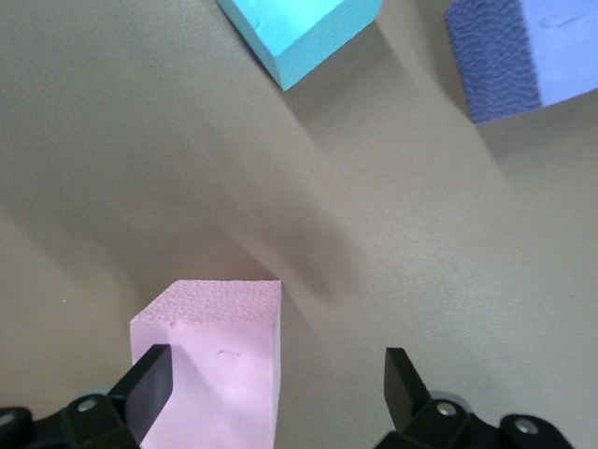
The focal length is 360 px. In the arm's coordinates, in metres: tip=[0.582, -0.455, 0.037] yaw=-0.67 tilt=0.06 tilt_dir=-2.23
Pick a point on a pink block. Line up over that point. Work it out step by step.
Pink block: at (219, 325)
Where the gripper would land: (279, 365)
Gap right in the image: about -0.023 m
Gap up in the image: about 0.027 m
Image right, in the arm's axes = (cos(yaw), sin(yaw)) = (cos(-0.67), sin(-0.67)) = (0.784, -0.621)
Image up, in the arm's axes = (-sin(yaw), cos(yaw)) = (0.621, 0.784)
Move = gap right * image right + gap up * image up = -0.023 * (0.784, -0.621) + 0.027 * (0.621, 0.784) = (-0.001, 0.035) m
Target = tip + move = (0.582, -0.455) + (-0.001, 0.035) = (0.581, -0.420) m
Length of the move = sqrt((-0.001)^2 + 0.035^2) = 0.035 m
Lined up to begin with (within 0.02 m)? 0.035 >= 0.02, so no
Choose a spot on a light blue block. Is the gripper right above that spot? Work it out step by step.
Light blue block: at (291, 35)
Where the gripper would land: (279, 365)
Gap right in the image: about 0.010 m
Gap up in the image: about 0.134 m
Image right, in the arm's axes = (cos(yaw), sin(yaw)) = (cos(-0.67), sin(-0.67)) = (0.784, -0.621)
Image up, in the arm's axes = (-sin(yaw), cos(yaw)) = (0.621, 0.784)
Move = gap right * image right + gap up * image up = 0.010 * (0.784, -0.621) + 0.134 * (0.621, 0.784) = (0.091, 0.099) m
Target = tip + move = (0.582, -0.455) + (0.091, 0.099) = (0.673, -0.356) m
Length of the move = sqrt(0.091^2 + 0.099^2) = 0.134 m
Lined up (within 0.02 m)? 0.134 >= 0.02, so no
